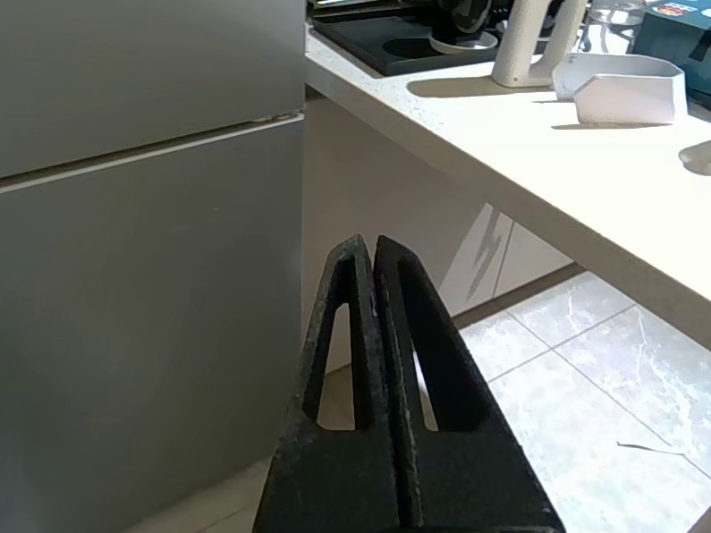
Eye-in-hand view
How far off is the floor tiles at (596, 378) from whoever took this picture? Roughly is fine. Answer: 1.54 m
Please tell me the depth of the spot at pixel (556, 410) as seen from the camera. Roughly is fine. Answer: 1.46 m
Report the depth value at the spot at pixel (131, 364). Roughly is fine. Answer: 0.89 m
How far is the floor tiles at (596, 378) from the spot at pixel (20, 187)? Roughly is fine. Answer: 1.41 m
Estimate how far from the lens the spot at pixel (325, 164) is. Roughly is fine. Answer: 1.02 m
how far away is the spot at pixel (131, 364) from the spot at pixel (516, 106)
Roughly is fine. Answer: 0.68 m
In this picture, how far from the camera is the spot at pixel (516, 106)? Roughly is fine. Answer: 0.75 m
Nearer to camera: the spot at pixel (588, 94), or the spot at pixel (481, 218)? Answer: the spot at pixel (588, 94)
